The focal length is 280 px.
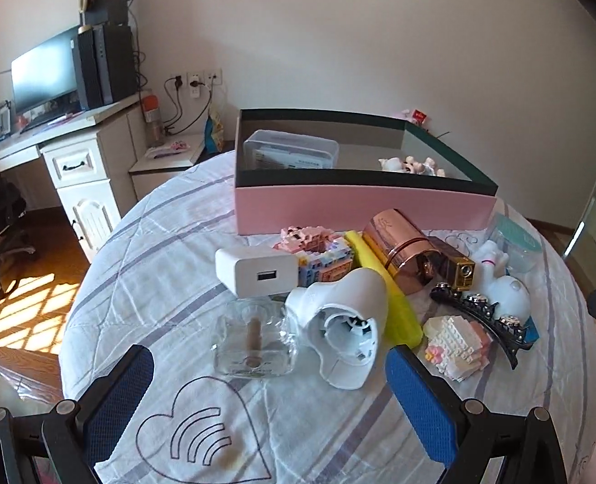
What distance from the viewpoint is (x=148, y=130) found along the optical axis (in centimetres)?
113.2

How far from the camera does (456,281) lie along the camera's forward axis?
0.548ft

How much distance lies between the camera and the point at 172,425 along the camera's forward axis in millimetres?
108

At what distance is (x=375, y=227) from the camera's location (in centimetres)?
21.4

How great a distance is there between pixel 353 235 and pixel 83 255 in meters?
1.544

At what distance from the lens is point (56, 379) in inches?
26.03

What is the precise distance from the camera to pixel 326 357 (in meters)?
0.147

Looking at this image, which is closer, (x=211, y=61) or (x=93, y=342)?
(x=93, y=342)

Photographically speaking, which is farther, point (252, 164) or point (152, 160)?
point (152, 160)

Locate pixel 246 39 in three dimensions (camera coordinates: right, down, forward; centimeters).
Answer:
(-20.7, -95.9, 105.0)

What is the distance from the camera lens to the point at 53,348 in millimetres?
753

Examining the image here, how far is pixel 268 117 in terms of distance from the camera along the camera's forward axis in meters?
0.396

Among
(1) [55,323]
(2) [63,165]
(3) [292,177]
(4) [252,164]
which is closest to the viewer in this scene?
(3) [292,177]

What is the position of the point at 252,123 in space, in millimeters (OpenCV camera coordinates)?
(-65, -181, 394)

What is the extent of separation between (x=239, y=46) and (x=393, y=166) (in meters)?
1.197

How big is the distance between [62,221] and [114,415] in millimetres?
2037

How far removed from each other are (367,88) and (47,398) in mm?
1966

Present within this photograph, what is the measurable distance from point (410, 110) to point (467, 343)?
1.516 metres

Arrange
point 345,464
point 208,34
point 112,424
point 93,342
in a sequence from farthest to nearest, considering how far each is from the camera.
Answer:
point 208,34, point 93,342, point 345,464, point 112,424

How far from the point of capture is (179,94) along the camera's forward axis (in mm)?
1158

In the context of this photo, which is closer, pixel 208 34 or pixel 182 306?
pixel 182 306

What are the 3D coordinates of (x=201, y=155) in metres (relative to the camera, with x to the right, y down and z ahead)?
(-0.420, -0.398, 1.166)

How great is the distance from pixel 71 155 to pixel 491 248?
3.889ft
